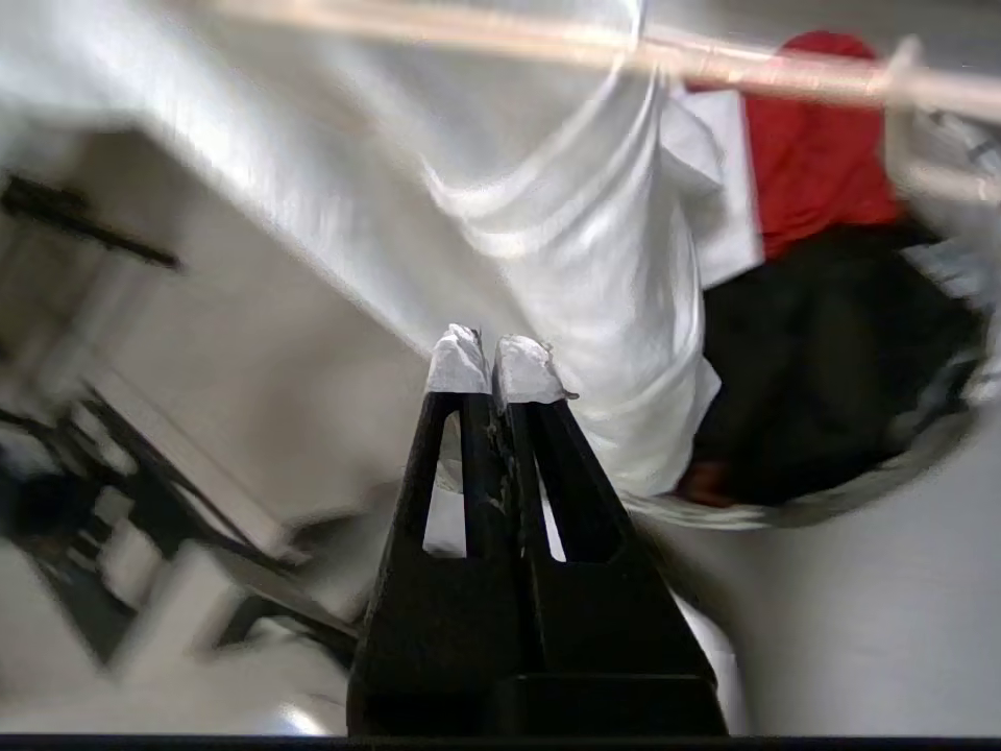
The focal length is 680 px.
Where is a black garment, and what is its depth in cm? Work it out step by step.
Pixel: (838, 332)
Opposite edges: (768, 264), (878, 463)
Span in pixels = √((878 - 768)² + (463 - 264)²) = 227 px
Actual span ≈ 16.3 cm
Depth = focal length × actual span / span in pixels = 680 × 16.3 / 227 = 48.8 cm
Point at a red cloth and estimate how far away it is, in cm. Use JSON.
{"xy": [815, 142], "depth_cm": 46.3}
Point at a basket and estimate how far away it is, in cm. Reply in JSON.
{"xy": [954, 144], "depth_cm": 45.1}
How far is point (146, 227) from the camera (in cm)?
136.4
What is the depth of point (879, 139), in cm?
48.7
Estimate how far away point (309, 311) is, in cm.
112.5
